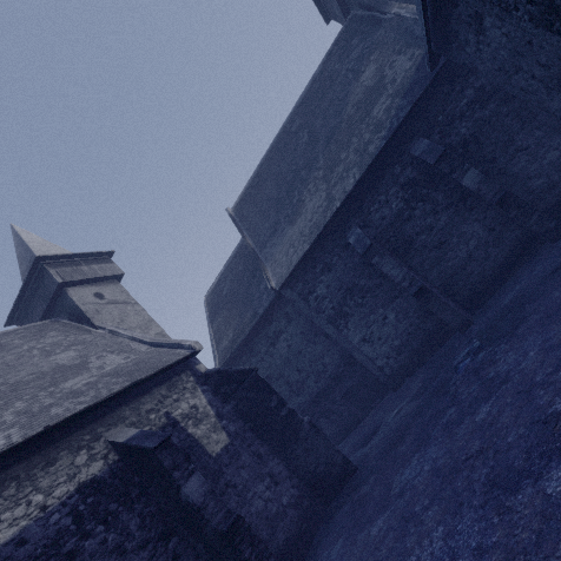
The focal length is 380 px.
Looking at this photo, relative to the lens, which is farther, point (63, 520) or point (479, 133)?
point (479, 133)

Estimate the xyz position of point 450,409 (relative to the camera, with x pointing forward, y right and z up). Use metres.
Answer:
(9.89, 4.27, -3.22)

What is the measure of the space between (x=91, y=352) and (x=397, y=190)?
13701 millimetres

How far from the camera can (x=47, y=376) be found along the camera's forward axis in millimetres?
11889

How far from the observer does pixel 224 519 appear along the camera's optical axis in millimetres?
9200

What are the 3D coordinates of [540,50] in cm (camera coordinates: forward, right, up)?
(939, 640, 572)

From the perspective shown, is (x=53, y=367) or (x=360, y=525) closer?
(x=360, y=525)

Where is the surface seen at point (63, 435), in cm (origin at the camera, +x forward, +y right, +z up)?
(952, -554, -392)

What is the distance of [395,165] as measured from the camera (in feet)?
51.4

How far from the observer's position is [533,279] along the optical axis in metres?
12.1

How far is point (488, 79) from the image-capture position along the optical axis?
12979mm

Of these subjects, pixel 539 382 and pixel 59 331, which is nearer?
pixel 539 382

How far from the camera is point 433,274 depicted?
15.7m

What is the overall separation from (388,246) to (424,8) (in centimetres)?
857

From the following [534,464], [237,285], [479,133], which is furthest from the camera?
[237,285]

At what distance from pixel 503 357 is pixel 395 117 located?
10.2 meters

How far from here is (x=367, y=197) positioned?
53.5 ft

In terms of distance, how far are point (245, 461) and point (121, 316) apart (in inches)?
364

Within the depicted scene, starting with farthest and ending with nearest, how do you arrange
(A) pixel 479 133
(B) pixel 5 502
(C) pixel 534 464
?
(A) pixel 479 133, (B) pixel 5 502, (C) pixel 534 464

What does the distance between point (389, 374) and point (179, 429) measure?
9.56 metres

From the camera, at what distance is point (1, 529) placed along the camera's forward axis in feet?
24.4

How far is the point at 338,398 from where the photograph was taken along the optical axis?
19009 mm

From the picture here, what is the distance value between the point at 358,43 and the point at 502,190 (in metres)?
10.4
